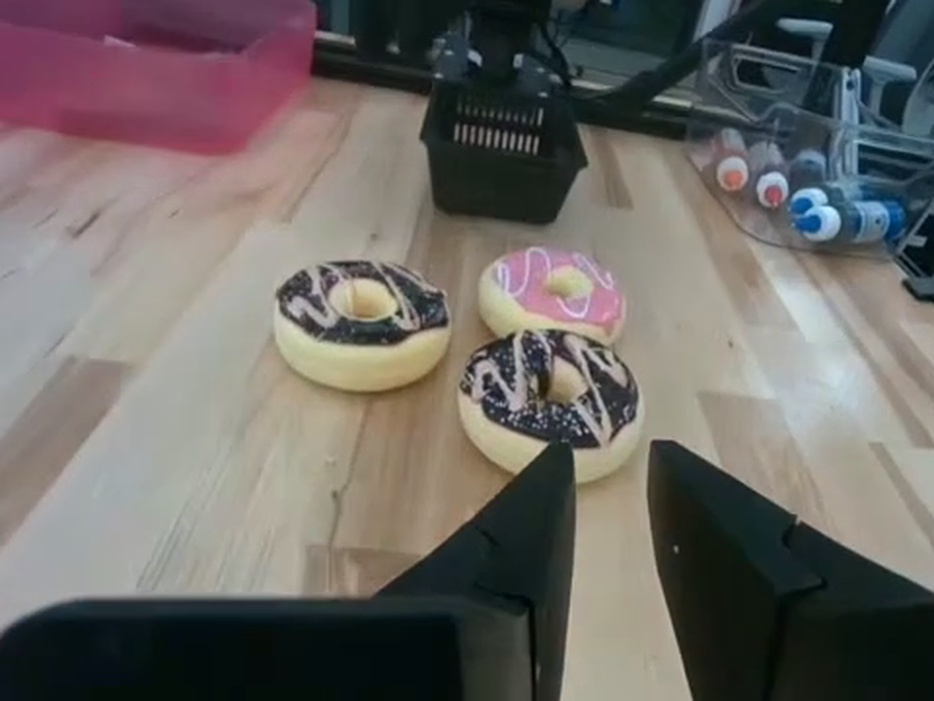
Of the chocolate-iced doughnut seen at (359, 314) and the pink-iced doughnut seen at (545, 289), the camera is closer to the chocolate-iced doughnut.
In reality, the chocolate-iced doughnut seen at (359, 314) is 3 inches wide.
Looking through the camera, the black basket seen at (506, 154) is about 16 inches away.
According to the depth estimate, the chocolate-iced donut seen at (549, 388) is 11 inches from the camera.
